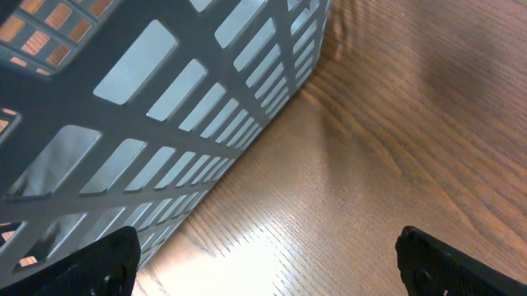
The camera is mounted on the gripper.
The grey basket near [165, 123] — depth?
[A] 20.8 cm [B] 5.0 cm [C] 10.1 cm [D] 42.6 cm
C
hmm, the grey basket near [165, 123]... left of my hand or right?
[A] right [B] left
B
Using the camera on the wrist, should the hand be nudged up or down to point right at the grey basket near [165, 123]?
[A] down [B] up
B
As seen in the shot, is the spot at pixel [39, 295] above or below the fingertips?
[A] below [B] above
A
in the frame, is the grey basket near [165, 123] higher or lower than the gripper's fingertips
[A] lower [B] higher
B
